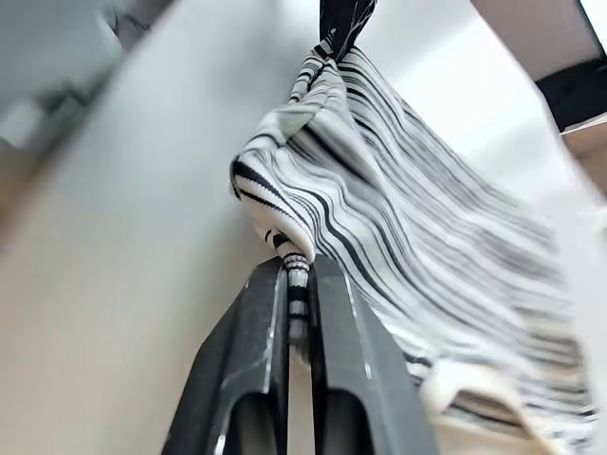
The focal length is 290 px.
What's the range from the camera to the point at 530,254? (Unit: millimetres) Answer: 250 millimetres from the camera.
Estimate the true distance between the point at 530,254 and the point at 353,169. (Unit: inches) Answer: They're about 8.5 inches apart.
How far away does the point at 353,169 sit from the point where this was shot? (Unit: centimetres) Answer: Roughly 13.1 centimetres.
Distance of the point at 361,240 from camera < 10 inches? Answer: yes
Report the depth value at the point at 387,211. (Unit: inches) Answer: 5.5 inches, roughly.
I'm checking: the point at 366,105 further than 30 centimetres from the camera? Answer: no
